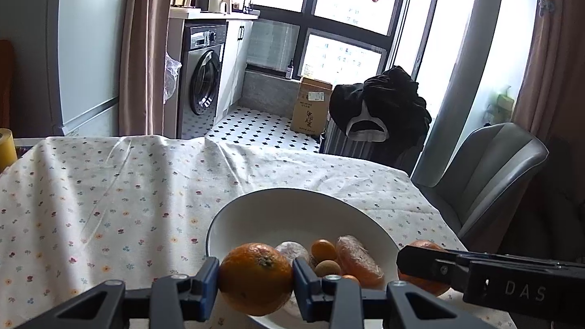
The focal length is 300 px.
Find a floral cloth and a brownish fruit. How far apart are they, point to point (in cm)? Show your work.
Floral cloth: pixel (82, 213), depth ≈ 31.9 cm
Brownish fruit: pixel (255, 275), depth ≈ 12.7 cm
Difference in the image plane ≈ 21.0 cm
Depth difference = 31.9 - 12.7 = 19.2 cm
Straight-line distance = √(difference in the image plane² + depth difference²) = √(21.0² + 19.2²) = 28.5 cm
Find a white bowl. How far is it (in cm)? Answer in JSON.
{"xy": [271, 216], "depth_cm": 34.8}
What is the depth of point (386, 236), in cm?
32.5
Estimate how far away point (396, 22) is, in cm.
215.1
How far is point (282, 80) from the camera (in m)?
2.641
